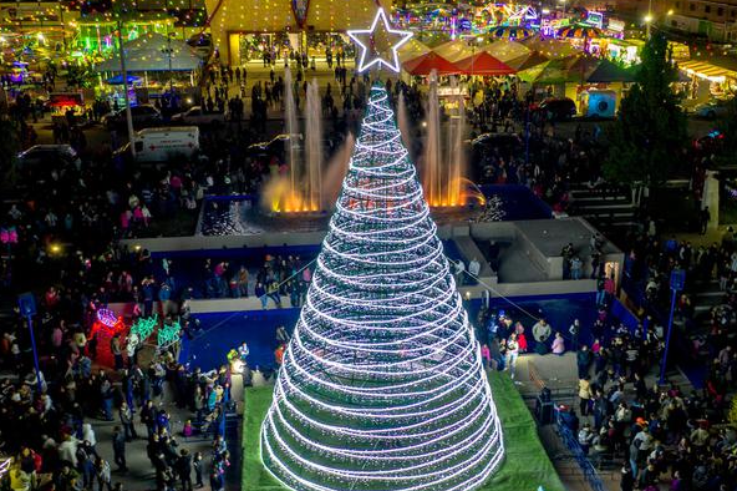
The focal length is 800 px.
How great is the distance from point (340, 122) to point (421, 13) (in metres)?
37.5

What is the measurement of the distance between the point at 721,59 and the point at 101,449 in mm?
42947

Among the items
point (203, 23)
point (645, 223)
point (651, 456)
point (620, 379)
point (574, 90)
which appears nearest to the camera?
point (651, 456)

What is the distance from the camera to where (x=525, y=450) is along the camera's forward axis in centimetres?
1500

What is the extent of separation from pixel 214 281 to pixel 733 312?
13123 mm

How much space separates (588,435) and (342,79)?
32638 mm

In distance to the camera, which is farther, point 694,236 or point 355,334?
point 694,236

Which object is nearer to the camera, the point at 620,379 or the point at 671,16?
the point at 620,379

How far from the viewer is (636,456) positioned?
1394cm

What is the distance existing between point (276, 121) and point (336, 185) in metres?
12.3

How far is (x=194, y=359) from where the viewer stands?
1929 cm

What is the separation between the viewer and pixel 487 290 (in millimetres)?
20851

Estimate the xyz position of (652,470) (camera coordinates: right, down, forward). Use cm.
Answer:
(485, 383, 1345)

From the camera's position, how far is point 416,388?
49.5ft

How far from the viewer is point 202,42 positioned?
185ft

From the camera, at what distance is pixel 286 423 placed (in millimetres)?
14231

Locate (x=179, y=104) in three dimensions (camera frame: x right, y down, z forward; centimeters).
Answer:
(-995, -746, 4248)

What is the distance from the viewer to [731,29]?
53.9m

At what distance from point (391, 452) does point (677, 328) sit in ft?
32.5

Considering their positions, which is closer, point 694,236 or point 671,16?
point 694,236

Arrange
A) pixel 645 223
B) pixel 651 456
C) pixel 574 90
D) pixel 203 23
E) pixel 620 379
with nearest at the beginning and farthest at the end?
1. pixel 651 456
2. pixel 620 379
3. pixel 645 223
4. pixel 574 90
5. pixel 203 23

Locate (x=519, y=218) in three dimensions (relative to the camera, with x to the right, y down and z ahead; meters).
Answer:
(5.11, -0.90, 26.84)

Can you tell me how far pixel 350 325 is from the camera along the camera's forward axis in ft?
44.2
